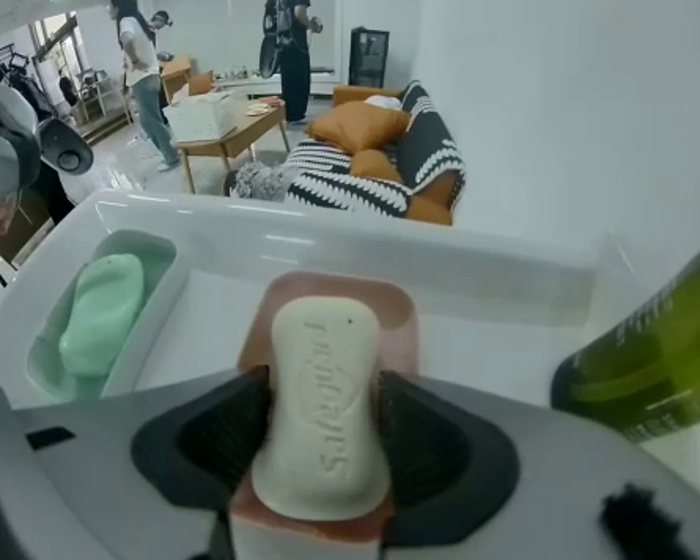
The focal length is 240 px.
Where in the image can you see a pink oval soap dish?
(394, 307)

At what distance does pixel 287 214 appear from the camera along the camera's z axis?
0.470ft

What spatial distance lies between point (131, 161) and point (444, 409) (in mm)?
3231

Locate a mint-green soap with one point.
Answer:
(103, 313)

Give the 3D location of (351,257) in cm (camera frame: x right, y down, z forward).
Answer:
(0.1, -1.3, 13.9)

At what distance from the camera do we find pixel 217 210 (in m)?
0.15

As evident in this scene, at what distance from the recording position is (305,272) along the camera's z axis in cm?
13.3

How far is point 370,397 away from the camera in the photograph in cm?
9.6

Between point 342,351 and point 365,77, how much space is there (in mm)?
3132

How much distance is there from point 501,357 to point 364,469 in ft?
0.32

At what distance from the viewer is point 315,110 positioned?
2.51 m

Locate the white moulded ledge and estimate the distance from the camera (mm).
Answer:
(494, 277), 138 mm

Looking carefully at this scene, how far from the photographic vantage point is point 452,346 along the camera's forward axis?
128 millimetres

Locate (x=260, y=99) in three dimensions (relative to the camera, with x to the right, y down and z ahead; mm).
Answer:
(-677, -1391, 1441)

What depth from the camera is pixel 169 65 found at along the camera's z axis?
2144mm

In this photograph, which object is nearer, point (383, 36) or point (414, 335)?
point (414, 335)

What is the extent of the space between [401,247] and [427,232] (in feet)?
0.06

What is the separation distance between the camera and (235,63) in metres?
2.48

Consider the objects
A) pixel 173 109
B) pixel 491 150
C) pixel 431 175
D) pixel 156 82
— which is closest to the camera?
pixel 491 150

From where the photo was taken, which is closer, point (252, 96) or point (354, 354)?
point (354, 354)
